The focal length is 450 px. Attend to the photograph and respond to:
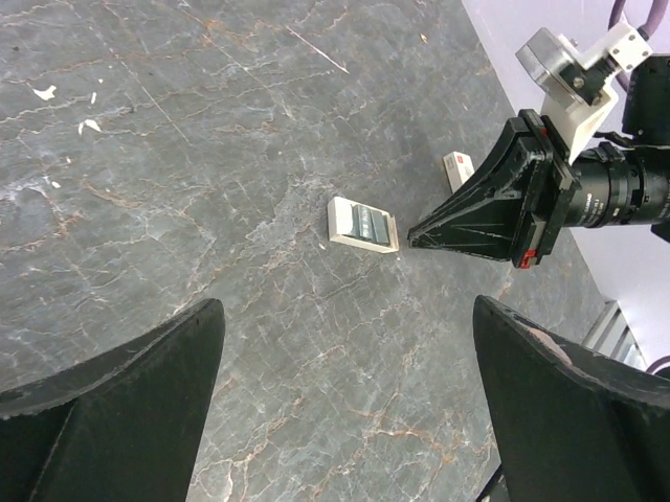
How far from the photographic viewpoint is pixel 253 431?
250 millimetres

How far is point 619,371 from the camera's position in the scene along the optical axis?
8.3cm

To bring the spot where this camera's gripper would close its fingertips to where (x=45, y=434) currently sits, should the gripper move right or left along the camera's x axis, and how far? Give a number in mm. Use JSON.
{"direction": "left", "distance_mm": 44}

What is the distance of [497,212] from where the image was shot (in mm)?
324

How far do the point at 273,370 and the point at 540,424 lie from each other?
0.196 meters

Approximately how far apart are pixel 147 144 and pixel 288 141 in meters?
0.106

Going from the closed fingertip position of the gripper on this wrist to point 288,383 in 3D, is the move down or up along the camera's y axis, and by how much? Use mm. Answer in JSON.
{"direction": "down", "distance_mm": 60}

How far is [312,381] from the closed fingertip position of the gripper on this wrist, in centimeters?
14.9

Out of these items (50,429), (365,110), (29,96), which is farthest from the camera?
(365,110)

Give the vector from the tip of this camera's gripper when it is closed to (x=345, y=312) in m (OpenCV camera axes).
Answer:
(0.004, 0.024, 0.170)

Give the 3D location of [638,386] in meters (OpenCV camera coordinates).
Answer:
(0.051, 0.023, 0.074)

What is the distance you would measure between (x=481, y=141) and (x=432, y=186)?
5.95 inches

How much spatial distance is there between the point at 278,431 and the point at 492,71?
1.956 feet

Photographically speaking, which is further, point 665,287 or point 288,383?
point 665,287

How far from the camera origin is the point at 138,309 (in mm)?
233

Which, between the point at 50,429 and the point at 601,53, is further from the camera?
the point at 601,53

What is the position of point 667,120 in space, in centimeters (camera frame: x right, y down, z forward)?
(22.4, -8.8, 29.4)

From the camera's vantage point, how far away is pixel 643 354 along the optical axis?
663 mm

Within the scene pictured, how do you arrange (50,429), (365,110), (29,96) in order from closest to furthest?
(50,429)
(29,96)
(365,110)

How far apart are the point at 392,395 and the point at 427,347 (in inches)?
2.33

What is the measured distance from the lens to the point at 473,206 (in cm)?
32.6

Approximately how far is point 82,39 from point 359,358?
0.258m

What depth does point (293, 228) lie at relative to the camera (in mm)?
314

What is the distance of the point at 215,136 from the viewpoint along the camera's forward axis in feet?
0.979

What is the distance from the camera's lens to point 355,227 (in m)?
0.334

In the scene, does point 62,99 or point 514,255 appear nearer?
point 62,99

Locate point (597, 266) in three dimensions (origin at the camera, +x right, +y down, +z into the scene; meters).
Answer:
(0.393, 0.023, 0.659)
